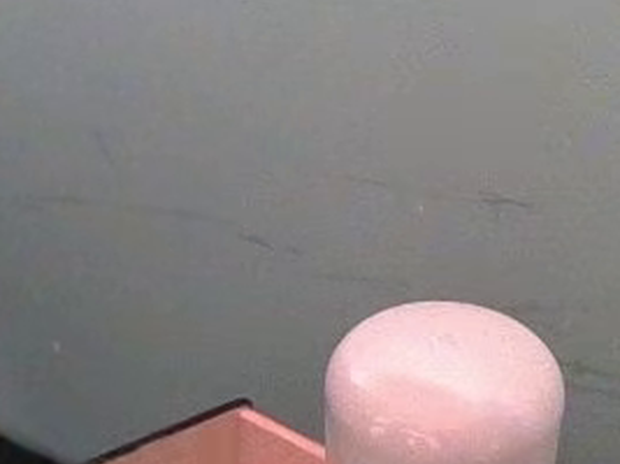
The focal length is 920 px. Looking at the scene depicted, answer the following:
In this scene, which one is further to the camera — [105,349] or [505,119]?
[105,349]

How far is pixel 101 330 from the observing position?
52.0cm

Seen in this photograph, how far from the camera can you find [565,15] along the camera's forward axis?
0.32m

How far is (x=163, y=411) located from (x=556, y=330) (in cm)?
24.3

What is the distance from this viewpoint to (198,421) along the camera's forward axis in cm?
34.5

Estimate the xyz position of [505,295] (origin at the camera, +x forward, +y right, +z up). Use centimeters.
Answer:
(35.6, 7.7, -2.5)

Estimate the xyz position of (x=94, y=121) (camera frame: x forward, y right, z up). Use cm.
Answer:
(48.3, -11.0, 5.6)

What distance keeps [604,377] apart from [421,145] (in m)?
0.12

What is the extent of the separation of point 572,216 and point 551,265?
0.02m

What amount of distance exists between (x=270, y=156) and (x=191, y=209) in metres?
0.06

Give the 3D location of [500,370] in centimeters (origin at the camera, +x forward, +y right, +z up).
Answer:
(12.0, 2.6, -1.9)

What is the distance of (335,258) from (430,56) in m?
0.10

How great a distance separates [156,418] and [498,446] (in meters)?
0.41

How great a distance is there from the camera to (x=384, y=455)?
119 millimetres

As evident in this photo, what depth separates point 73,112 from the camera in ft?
1.61

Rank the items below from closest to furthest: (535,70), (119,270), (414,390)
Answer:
(414,390), (535,70), (119,270)

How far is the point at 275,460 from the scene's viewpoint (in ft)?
1.14

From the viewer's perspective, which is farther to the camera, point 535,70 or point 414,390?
point 535,70

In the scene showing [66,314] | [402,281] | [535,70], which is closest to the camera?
[535,70]

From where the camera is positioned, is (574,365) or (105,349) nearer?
(574,365)

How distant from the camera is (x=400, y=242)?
0.38m

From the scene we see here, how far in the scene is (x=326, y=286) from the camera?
0.41 meters

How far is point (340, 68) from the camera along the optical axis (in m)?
0.38
